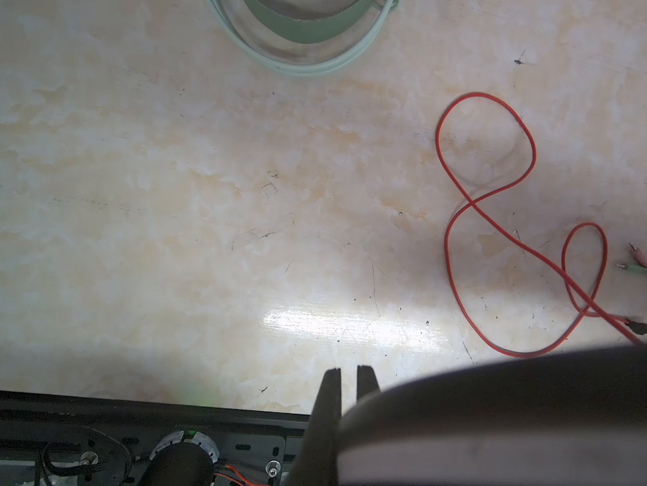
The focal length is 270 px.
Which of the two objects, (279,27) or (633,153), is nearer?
(279,27)

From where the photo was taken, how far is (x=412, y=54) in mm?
272

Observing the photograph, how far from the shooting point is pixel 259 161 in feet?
0.917

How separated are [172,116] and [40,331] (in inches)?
9.15

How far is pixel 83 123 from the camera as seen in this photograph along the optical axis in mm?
267

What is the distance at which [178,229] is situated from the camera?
0.934ft

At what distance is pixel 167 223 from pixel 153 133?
3.20 inches

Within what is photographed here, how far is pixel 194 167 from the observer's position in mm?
277

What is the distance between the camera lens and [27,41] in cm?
25.5

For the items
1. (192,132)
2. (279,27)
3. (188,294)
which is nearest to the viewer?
(279,27)

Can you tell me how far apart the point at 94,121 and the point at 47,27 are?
8.0 centimetres

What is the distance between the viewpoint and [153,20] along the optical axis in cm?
25.7

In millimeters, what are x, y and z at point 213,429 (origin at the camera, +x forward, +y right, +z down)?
(306, -114, 183)

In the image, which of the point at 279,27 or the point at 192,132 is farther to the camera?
the point at 192,132

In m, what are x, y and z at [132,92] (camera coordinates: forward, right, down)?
(0.265, -0.177, -0.133)

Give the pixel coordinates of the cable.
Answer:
[488,169]

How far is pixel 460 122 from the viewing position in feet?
0.934

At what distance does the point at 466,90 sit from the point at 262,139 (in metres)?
0.226
